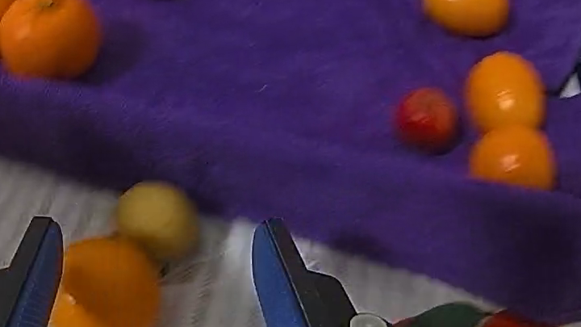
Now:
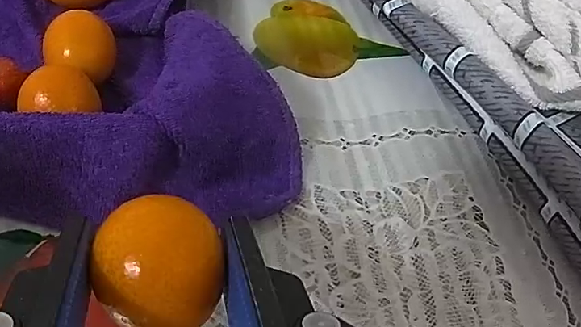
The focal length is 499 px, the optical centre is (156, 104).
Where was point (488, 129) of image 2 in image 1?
out of view
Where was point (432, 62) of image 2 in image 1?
out of view
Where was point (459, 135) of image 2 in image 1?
out of view
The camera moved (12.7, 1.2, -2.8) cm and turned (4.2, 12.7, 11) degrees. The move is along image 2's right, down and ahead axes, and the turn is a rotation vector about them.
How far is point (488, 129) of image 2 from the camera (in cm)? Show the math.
Same point in image 1: out of view, so can't triangulate
Depth: about 16.7 cm
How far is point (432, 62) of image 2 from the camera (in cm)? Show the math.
Same point in image 1: out of view, so can't triangulate
Depth: about 19.4 cm
